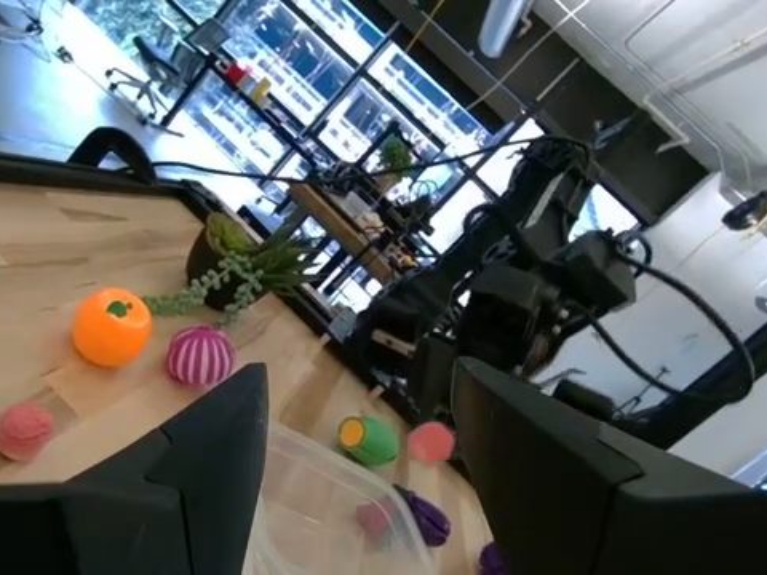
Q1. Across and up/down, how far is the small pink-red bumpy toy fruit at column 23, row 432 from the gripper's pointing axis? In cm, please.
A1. Left 15.6 cm, down 10.0 cm.

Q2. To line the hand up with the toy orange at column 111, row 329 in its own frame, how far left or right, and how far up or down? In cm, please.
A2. Left 14.4 cm, down 8.6 cm.

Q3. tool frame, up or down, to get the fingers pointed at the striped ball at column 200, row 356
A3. Down.

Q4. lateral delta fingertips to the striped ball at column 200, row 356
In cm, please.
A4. Left 9.7 cm.

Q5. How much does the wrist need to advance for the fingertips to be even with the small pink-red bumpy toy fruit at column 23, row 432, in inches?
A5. ~4.9 in.

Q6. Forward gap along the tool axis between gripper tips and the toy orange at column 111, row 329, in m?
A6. ~0.221 m.

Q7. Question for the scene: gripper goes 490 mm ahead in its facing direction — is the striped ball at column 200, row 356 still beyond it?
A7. Nope.

